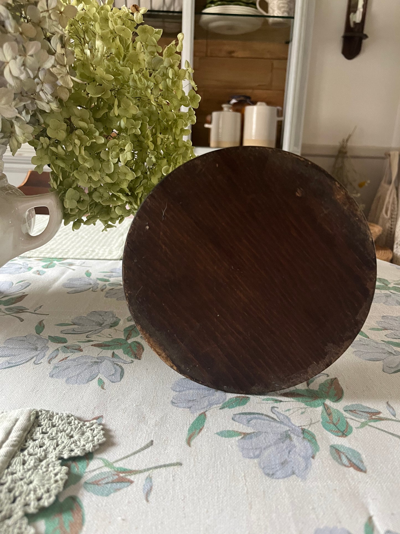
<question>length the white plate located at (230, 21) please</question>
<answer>0.20 m.</answer>
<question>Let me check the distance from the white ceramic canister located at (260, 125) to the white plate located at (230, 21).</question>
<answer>0.35 m.</answer>
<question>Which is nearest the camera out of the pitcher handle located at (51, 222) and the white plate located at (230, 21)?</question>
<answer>The pitcher handle.</answer>
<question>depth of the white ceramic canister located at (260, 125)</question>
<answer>1.80 m.</answer>
